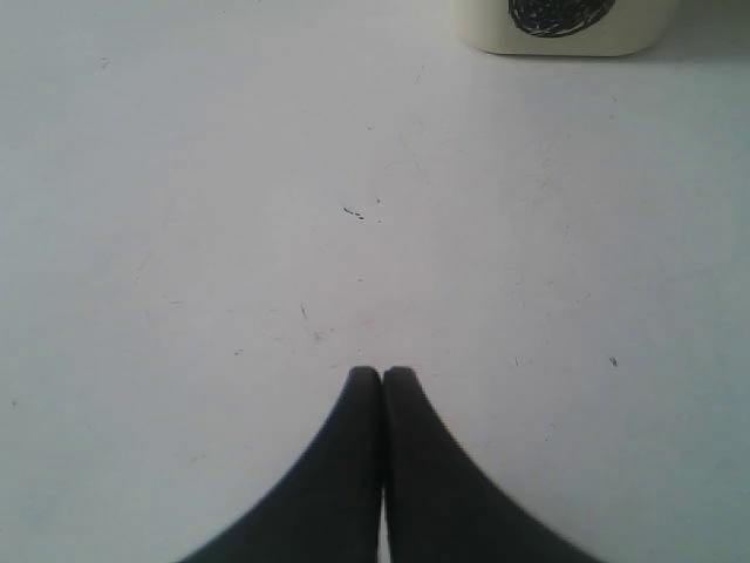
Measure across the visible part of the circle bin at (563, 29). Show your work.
Physical span ≈ 13.9 cm
Edges: (458, 28), (666, 28)
Apparent span = 666 - 458 = 208 px
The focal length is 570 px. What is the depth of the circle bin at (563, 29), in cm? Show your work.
Distance = focal length × physical span / apparent span = 570 × 13.9 / 208 = 38.1 cm
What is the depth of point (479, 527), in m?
0.07
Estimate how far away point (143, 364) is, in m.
0.26
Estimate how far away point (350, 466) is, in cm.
8.0
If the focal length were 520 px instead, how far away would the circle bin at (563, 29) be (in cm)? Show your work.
Distance = focal length × physical span / apparent span = 520 × 13.9 / 208 = 34.8 cm
